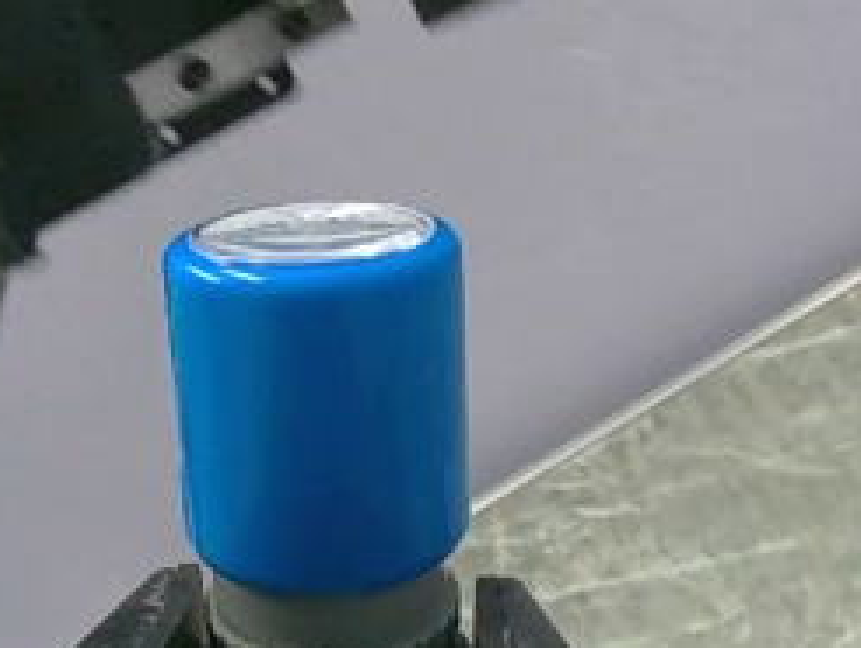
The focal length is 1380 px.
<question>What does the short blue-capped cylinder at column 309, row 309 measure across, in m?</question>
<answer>0.026 m.</answer>
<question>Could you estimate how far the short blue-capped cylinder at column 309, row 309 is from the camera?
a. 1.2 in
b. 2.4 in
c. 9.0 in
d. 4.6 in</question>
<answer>d. 4.6 in</answer>
